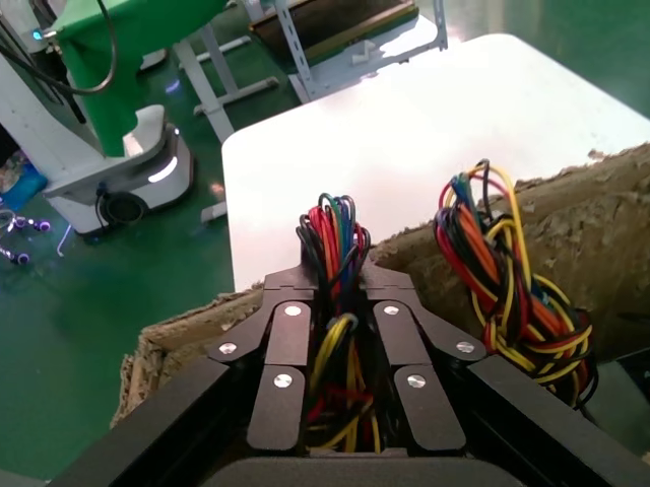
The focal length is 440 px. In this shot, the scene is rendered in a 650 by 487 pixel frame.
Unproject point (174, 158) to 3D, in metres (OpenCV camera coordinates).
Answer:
(-0.662, -0.372, 1.915)

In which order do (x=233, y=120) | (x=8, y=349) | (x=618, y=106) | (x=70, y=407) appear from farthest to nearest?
(x=233, y=120), (x=8, y=349), (x=70, y=407), (x=618, y=106)

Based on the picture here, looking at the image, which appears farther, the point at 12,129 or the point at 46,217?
the point at 46,217

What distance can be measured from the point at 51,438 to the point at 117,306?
511 mm

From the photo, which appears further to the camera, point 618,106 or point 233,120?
point 233,120

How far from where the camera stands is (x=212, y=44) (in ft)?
7.897

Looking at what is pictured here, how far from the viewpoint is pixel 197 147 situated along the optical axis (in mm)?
2357

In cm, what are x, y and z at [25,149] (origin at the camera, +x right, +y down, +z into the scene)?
(-117.1, -36.8, 167.2)

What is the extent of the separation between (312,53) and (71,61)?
0.798m

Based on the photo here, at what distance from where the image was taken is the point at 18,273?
2186 mm

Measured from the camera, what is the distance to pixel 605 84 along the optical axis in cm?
157.0

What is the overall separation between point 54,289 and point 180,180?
0.776 metres

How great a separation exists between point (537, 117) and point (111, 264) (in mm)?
1818

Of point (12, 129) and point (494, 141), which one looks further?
point (12, 129)

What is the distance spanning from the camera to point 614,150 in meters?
0.551

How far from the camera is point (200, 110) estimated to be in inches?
102.76

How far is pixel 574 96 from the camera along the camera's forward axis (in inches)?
25.22

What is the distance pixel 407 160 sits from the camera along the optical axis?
66.6 cm

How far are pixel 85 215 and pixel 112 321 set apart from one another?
583mm

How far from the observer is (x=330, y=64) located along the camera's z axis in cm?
160.9

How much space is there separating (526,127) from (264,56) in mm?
2566

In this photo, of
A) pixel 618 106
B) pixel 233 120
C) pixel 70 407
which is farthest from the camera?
pixel 233 120

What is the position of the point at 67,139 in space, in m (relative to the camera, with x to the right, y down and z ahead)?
(-1.011, -0.409, 1.688)
